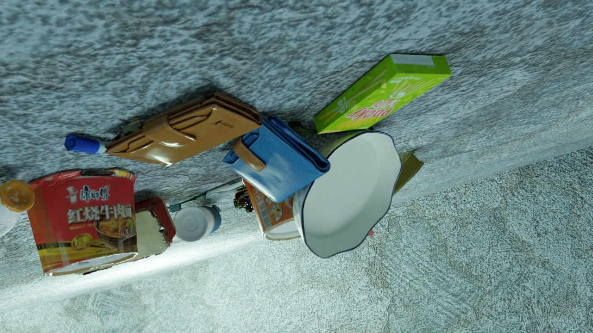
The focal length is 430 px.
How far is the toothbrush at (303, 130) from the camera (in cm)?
60.3
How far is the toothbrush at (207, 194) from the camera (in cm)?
80.6
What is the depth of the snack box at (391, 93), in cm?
50.6
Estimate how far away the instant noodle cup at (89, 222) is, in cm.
54.8
